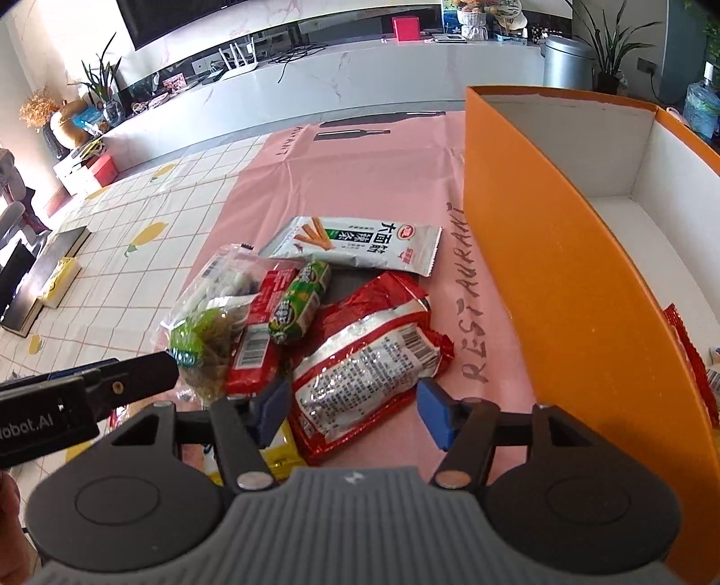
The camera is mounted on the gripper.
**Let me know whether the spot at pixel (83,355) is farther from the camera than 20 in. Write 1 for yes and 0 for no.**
0

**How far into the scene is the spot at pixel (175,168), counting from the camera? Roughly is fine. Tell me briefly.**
The spot at pixel (175,168) sits 46 cm from the camera.

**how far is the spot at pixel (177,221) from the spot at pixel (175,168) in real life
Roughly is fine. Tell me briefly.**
distance from the spot at pixel (175,168) to the spot at pixel (177,221) is roughly 18 cm

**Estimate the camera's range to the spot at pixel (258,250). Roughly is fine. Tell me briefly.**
The z-distance from the camera to the spot at pixel (258,250) is 29 cm.

